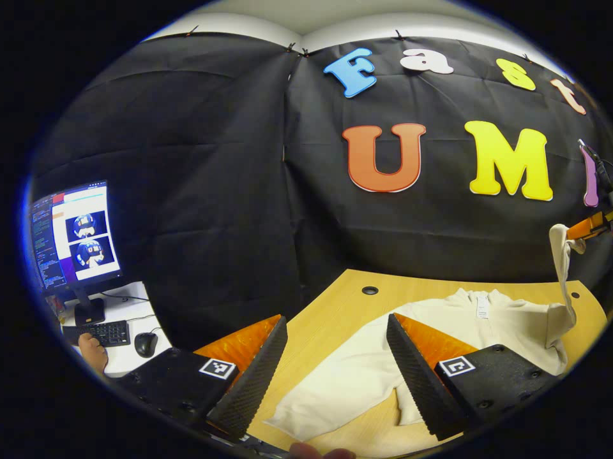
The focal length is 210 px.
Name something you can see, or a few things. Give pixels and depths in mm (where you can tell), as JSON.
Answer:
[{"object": "sleeve", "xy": [561, 254]}, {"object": "cream garment", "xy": [494, 319], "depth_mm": 280}]

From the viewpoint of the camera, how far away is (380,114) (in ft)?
2.054

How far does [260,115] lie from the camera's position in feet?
2.358

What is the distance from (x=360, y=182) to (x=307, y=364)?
0.677 meters

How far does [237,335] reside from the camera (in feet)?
0.348

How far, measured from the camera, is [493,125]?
383 millimetres

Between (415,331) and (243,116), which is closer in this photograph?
(415,331)

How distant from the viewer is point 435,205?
583 millimetres

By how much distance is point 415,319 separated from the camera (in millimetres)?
386

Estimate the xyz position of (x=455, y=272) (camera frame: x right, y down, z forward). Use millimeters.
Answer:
(527, 176, 575)

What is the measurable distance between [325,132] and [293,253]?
1.977ft

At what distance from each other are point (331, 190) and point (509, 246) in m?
0.727

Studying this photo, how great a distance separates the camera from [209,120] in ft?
1.964

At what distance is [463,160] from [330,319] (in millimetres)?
696

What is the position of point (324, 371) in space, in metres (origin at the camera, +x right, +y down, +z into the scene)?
(0.019, 0.290, 0.283)

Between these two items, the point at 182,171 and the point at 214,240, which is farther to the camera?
the point at 214,240

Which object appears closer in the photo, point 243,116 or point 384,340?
point 384,340

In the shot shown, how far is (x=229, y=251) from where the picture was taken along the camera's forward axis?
734 mm
